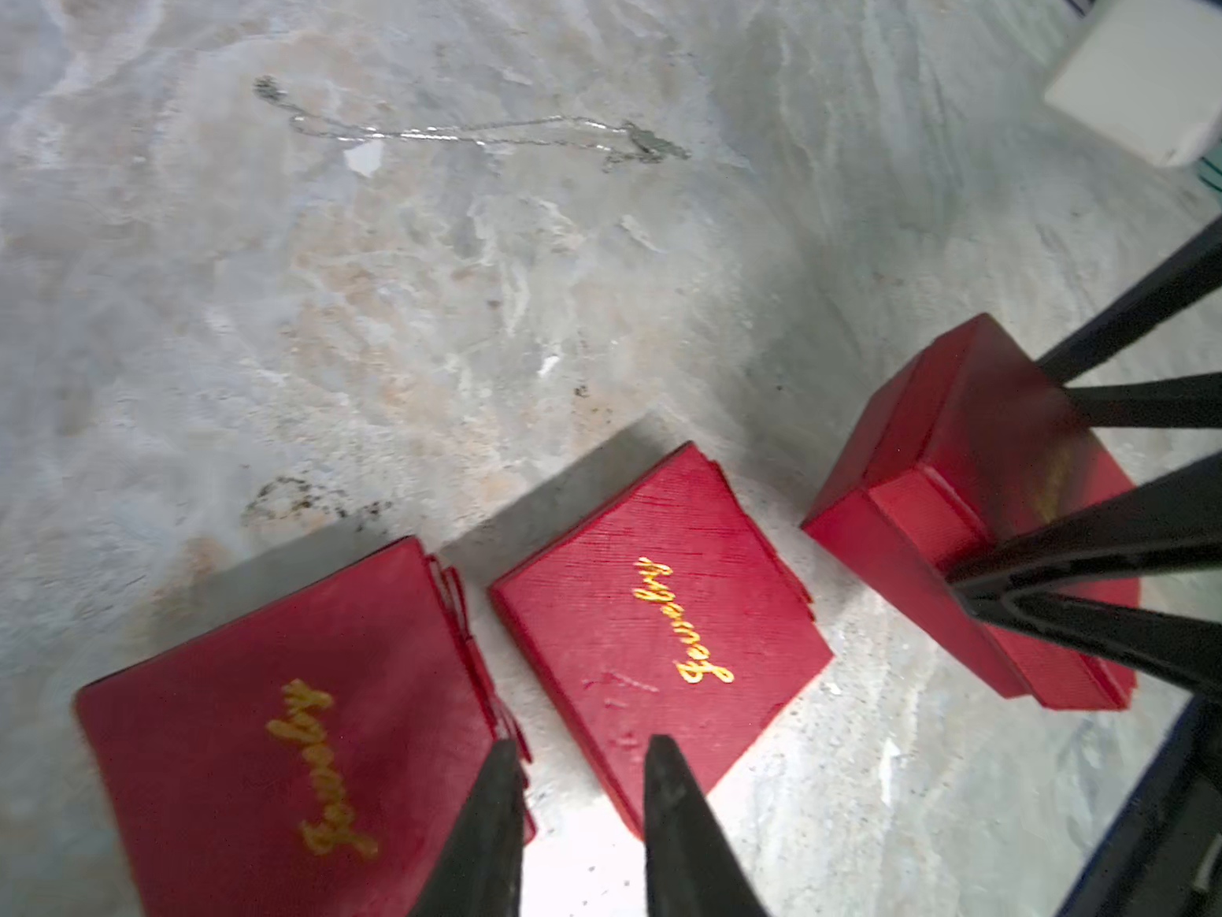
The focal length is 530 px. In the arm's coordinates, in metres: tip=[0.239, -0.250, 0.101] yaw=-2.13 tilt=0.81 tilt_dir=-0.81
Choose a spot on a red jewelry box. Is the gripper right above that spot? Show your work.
Red jewelry box: at (657, 613)
Where the gripper would land: (510, 698)
Error right in the image ≈ 0.041 m
Error up in the image ≈ 0.025 m
Image right, in the arm's axes = (cos(yaw), sin(yaw)) = (cos(-2.13), sin(-2.13)) = (-0.531, -0.848)
Image up, in the arm's axes = (-sin(yaw), cos(yaw)) = (0.848, -0.531)
Move = error right × image right + error up × image up = 0.041 × (-0.531, -0.848) + 0.025 × (0.848, -0.531) = (-0.001, -0.048) m
Target = tip + move = (0.239, -0.250) + (-0.001, -0.048) = (0.238, -0.298) m
Length of the move = √((-0.001)² + (-0.048)²) = 0.048 m
Lined up (within 0.02 m)? 0.048 ≥ 0.02, so no
